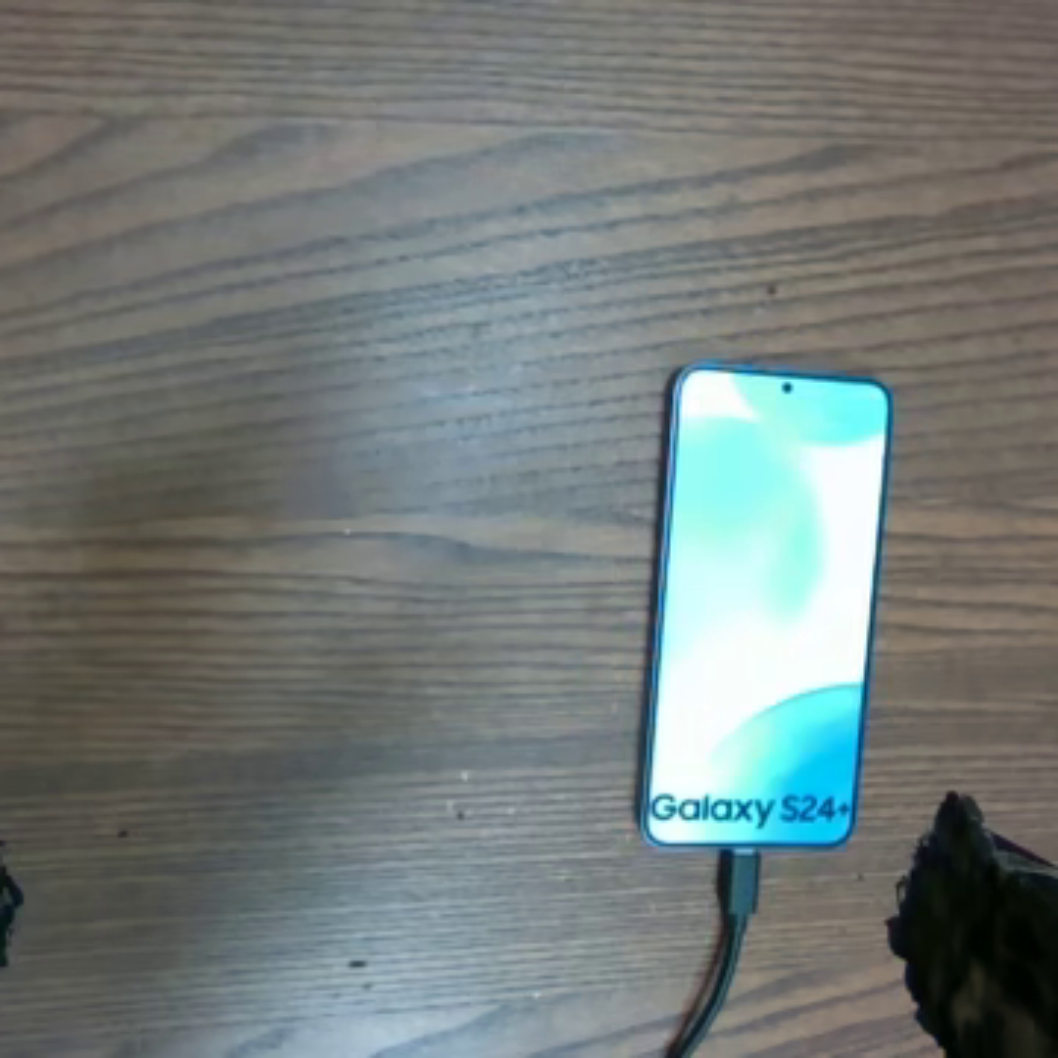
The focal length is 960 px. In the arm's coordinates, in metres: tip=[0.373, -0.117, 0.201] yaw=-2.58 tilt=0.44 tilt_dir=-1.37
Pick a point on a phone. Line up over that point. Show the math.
Phone: pixel (780, 430)
Where the gripper would land: (359, 608)
Gap right in the picture ≈ 0.134 m
Gap up in the picture ≈ 0.059 m
Picture right, in the arm's axes = (cos(yaw), sin(yaw)) = (cos(-2.58), sin(-2.58)) = (-0.846, -0.533)
Picture up, in the arm's axes = (-sin(yaw), cos(yaw)) = (0.533, -0.846)
Move = gap right × picture right + gap up × picture up = 0.134 × (-0.846, -0.533) + 0.059 × (0.533, -0.846) = (-0.082, -0.121) m
New position = tip + move = (0.373, -0.117) + (-0.082, -0.121) = (0.291, -0.238) m
Length of the move = √((-0.082)² + (-0.121)²) = 0.146 m
Lined up to begin with (within 0.02 m)? 0.146 ≥ 0.02, so no
